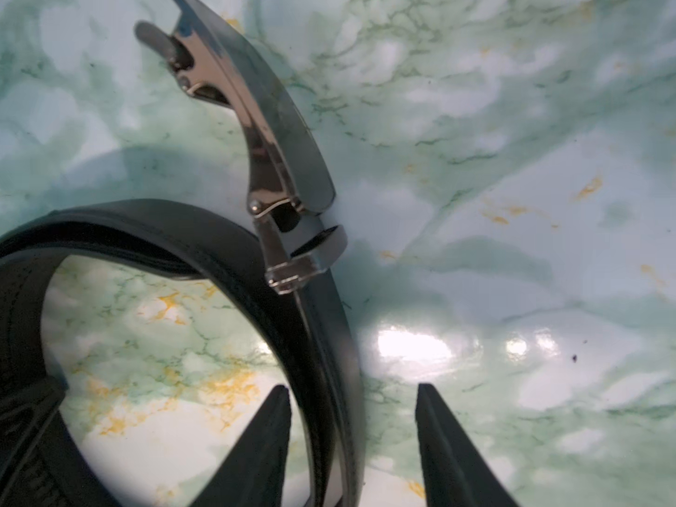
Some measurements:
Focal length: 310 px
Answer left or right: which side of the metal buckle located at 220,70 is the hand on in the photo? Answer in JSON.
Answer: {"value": "right"}
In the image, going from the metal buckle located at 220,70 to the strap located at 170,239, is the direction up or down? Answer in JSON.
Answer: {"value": "down"}
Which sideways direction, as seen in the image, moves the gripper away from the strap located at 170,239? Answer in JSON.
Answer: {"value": "right"}
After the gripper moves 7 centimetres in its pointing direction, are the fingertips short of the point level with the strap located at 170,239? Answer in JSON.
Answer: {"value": false}
